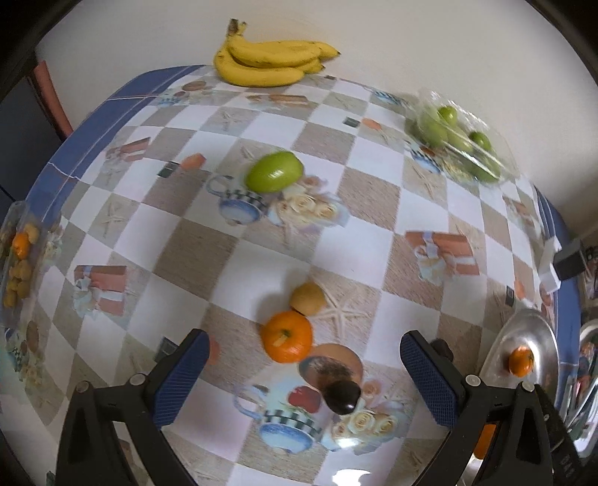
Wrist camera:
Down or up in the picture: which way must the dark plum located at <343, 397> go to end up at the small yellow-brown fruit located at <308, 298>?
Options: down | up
up

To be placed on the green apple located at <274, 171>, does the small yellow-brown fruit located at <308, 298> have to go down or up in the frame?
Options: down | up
up

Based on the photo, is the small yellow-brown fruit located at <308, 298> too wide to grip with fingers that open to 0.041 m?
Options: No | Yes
No

